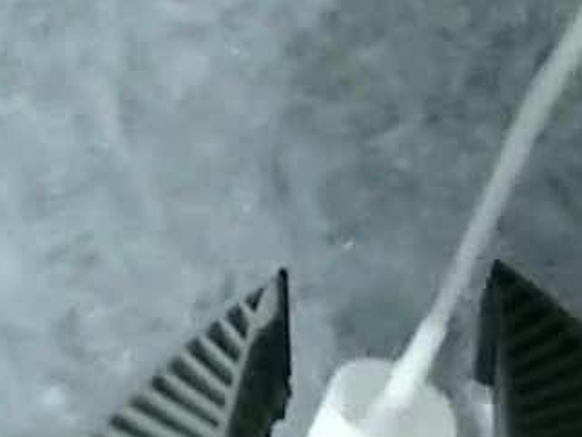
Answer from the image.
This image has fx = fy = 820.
the spot at column 521, row 332 observed depth - 116 mm.
measured distance the spot at column 492, row 78 to the spot at column 581, row 205 - 39 mm.
the spot at column 570, row 151 depth value - 196 mm.
d(the spot at column 267, row 78, the spot at column 570, row 151) - 78 mm.
the spot at column 492, row 78 z distance from camera - 200 mm.
the spot at column 267, row 78 range from camera - 210 mm.
the spot at column 176, row 107 depth value - 213 mm.
range to the spot at column 37, row 91 - 215 mm.
